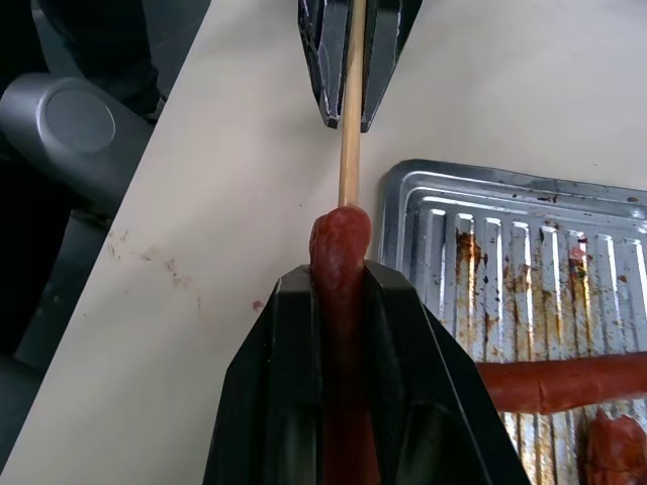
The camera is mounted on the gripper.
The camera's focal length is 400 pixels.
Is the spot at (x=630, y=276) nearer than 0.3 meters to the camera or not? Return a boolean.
True
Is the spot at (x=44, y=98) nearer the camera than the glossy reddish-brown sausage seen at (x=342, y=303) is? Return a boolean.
False
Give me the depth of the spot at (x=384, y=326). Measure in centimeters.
6.9 centimeters
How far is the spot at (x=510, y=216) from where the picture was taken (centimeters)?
18.4 centimeters
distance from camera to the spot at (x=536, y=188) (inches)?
7.2 inches
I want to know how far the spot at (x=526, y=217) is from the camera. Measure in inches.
7.3 inches
